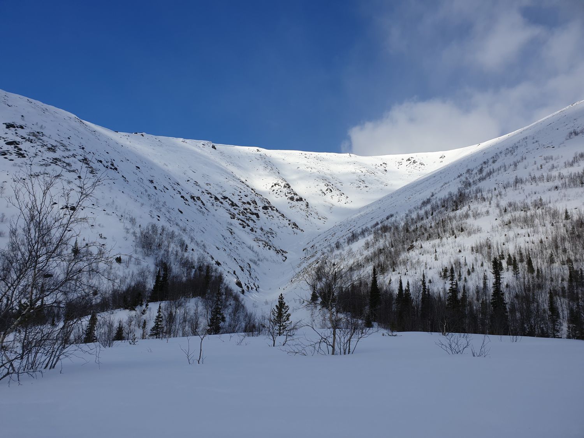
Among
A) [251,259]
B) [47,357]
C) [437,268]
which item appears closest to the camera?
[47,357]

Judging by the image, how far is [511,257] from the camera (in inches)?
1543

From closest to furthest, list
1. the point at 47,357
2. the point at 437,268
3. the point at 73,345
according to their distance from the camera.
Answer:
the point at 47,357 → the point at 73,345 → the point at 437,268

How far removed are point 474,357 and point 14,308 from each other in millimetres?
13149

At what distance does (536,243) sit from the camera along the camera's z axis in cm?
3962

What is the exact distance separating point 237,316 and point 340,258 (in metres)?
25.3

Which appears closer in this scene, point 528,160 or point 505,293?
point 505,293

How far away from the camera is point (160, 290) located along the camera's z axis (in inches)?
1431

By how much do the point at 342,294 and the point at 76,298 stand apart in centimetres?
1114

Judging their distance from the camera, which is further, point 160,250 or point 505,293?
point 160,250

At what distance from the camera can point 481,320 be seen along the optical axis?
3269 centimetres

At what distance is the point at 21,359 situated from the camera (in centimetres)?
600

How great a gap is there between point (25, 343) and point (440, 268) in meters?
47.9

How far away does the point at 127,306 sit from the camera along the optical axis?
103 feet

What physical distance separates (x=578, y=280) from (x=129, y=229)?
60754 millimetres

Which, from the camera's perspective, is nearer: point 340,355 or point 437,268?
point 340,355

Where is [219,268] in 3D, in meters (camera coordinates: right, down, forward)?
(-13.56, 9.29, 49.66)

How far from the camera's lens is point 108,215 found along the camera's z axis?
41375 mm

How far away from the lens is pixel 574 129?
71.7 metres

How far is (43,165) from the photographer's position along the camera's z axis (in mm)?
44656

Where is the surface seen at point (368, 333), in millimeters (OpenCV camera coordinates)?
(6356, 9462, 21859)

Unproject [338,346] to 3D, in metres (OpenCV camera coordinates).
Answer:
(2.34, 6.47, 13.39)

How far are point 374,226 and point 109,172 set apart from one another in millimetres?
62923
